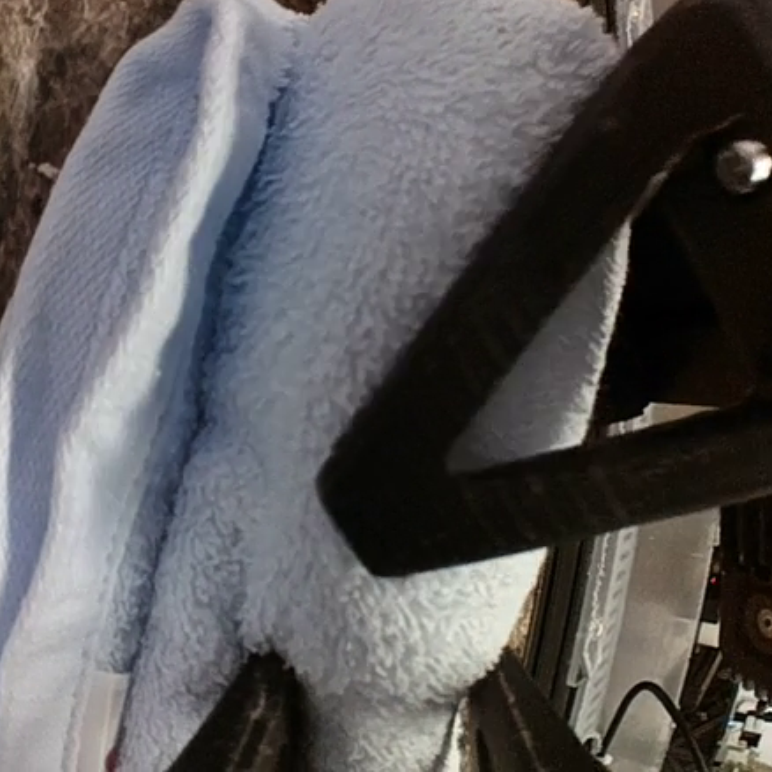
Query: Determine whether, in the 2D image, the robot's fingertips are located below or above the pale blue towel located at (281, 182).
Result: Below
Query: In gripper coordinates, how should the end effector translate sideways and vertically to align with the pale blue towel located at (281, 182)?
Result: Left by 0.6 inches, up by 3.0 inches
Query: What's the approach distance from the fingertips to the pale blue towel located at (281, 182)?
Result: 0.8 inches
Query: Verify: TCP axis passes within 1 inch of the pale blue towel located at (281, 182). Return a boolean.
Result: False
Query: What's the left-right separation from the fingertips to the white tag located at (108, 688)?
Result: Left by 1.8 inches
